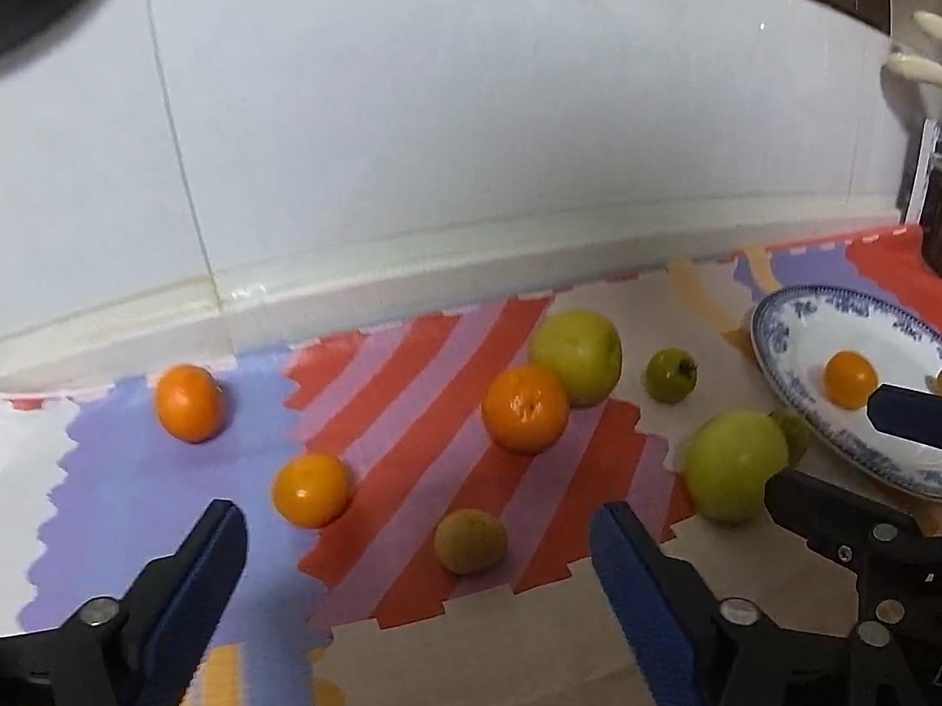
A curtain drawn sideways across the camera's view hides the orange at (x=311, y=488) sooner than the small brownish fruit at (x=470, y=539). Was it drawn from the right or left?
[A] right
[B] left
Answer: B
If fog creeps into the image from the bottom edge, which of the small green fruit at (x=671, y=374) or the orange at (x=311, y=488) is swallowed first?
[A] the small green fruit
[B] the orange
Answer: B
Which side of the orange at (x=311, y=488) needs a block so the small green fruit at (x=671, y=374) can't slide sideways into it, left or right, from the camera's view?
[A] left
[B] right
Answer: B
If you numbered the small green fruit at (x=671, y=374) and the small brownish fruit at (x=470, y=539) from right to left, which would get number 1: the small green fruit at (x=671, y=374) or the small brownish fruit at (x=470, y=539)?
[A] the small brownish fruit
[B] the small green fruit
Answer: B
